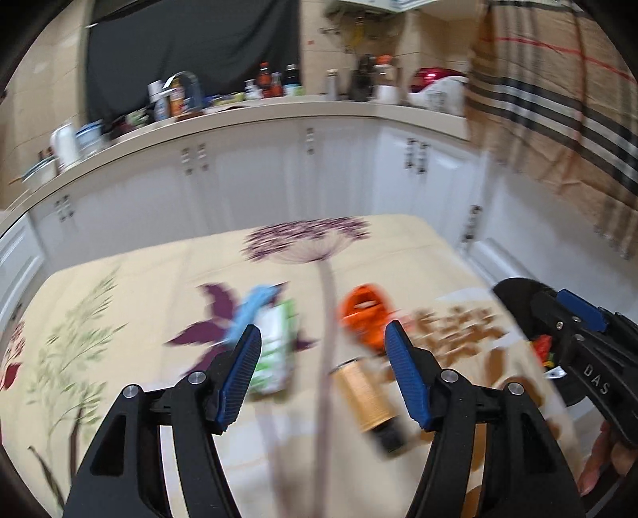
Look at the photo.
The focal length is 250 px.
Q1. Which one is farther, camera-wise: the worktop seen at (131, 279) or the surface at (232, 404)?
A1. The worktop seen at (131, 279) is the more distant one.

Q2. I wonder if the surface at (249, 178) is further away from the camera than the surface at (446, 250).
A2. Yep.

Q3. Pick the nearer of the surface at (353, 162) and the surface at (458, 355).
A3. The surface at (458, 355) is closer.

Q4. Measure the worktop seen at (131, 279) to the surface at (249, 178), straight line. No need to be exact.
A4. Looks like 80cm.

